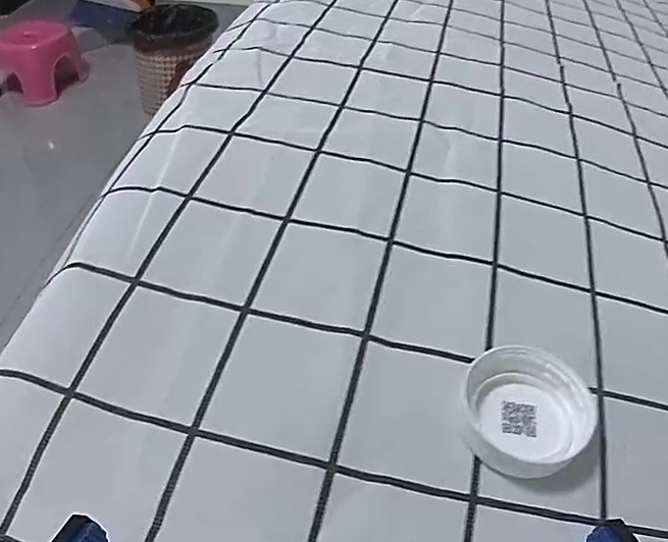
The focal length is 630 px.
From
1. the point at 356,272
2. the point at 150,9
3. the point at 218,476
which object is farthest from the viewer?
the point at 150,9

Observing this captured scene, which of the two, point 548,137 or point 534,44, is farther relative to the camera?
point 534,44

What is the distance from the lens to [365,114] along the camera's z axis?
0.969 feet

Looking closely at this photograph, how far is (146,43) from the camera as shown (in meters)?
1.562

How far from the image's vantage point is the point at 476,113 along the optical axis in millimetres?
309

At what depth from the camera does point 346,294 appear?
0.206m

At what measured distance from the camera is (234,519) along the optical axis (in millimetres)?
146

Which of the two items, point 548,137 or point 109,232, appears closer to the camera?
point 109,232

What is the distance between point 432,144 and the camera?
28.1 cm

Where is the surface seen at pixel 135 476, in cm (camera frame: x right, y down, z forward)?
(-5.3, 5.3, 15.2)

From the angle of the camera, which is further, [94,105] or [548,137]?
[94,105]

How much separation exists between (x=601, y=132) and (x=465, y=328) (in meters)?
0.180

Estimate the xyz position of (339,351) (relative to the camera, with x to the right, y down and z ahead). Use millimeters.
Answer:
(2, 24, 188)

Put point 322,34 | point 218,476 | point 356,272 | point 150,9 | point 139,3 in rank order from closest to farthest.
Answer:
point 218,476 < point 356,272 < point 322,34 < point 150,9 < point 139,3

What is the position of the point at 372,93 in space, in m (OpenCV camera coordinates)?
(0.019, -0.092, 0.314)

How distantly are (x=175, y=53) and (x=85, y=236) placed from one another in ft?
4.981

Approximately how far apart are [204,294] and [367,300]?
5.3 cm

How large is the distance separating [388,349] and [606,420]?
0.072m

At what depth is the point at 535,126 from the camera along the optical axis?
30.6 cm

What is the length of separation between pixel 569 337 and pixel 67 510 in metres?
0.165

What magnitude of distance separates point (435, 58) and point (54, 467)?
0.992 feet

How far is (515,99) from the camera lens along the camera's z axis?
12.86 inches

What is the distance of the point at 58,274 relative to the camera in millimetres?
205
